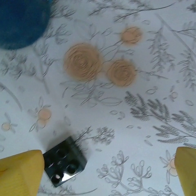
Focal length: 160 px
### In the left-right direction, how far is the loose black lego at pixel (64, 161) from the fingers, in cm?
From here, 3.8 centimeters to the left.

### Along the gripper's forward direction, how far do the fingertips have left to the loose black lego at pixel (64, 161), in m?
0.031 meters in the pointing direction.

